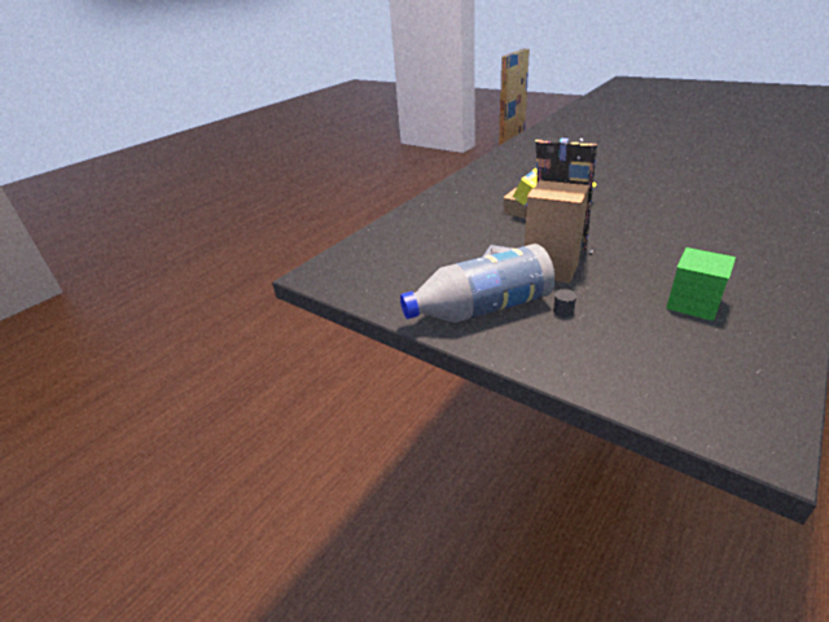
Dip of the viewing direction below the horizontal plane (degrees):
35
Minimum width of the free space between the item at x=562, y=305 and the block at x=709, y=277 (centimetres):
10.7
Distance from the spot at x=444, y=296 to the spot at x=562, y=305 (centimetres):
14.2
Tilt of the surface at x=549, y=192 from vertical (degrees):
89
